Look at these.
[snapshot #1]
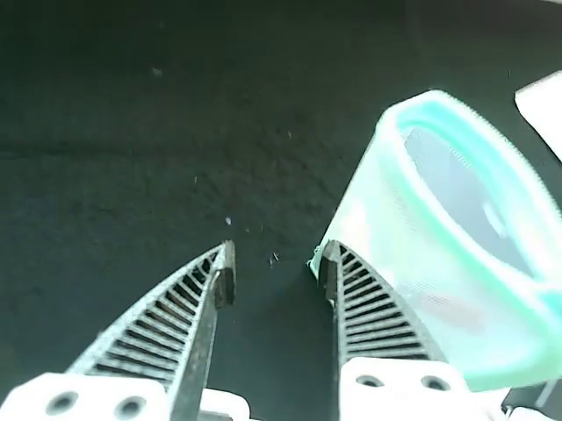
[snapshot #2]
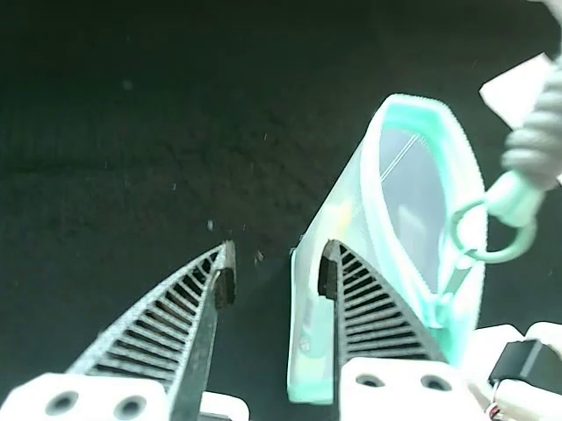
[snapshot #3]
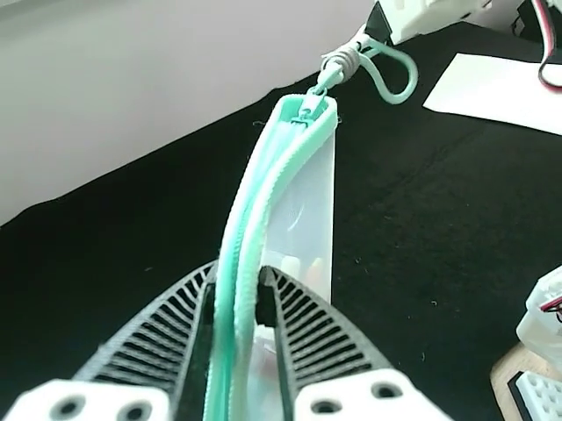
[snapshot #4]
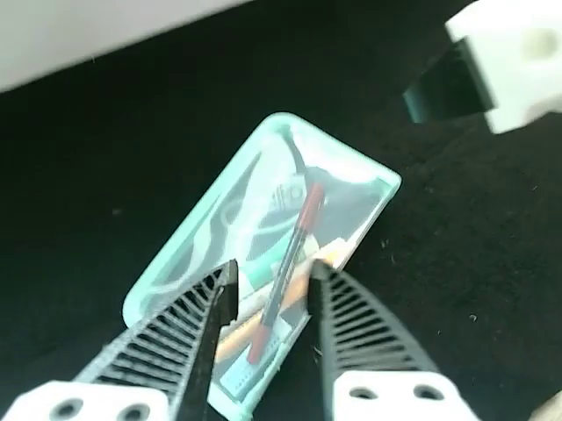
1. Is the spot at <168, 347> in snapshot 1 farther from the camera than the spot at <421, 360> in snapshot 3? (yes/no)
no
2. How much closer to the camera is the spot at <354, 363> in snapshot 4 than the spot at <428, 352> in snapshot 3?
30.0 cm
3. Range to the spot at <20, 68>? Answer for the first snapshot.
approximately 37.6 cm
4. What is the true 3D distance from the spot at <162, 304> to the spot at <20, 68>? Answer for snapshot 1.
approximately 37.7 cm
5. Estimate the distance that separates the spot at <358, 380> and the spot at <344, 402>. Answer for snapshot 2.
approximately 0.7 cm
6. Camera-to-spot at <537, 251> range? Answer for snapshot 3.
approximately 40.3 cm
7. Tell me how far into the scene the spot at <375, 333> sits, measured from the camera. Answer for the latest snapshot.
approximately 9.6 cm
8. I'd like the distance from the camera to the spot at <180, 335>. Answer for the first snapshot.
approximately 9.4 cm
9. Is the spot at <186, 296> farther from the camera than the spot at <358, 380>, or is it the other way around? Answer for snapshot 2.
the spot at <186, 296>
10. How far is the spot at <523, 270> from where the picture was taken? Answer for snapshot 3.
approximately 39.7 cm
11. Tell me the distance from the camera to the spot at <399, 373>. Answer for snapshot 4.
approximately 7.8 cm
